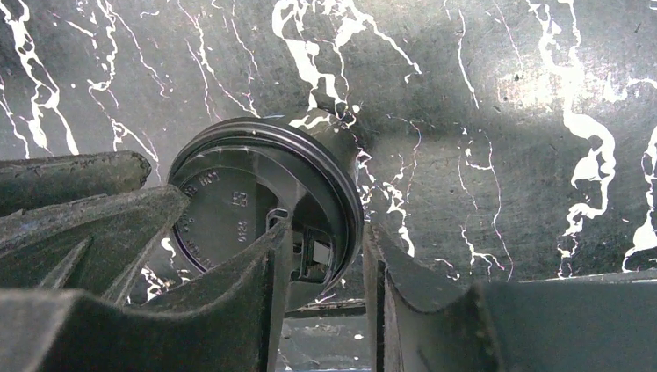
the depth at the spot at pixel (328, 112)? Around 23.9 cm
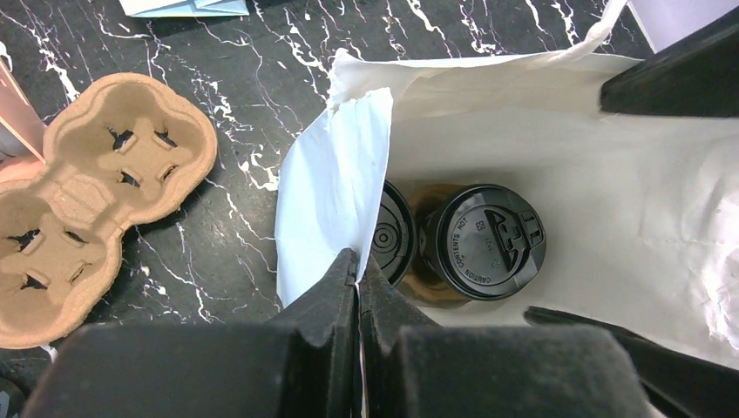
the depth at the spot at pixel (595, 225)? Around 25.3 cm
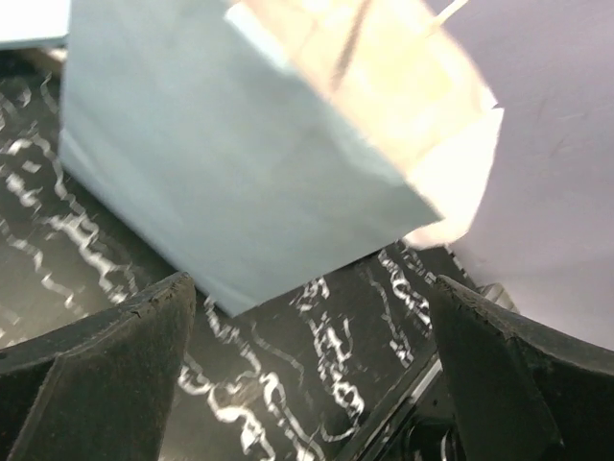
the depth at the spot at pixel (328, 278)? Around 47.4 cm
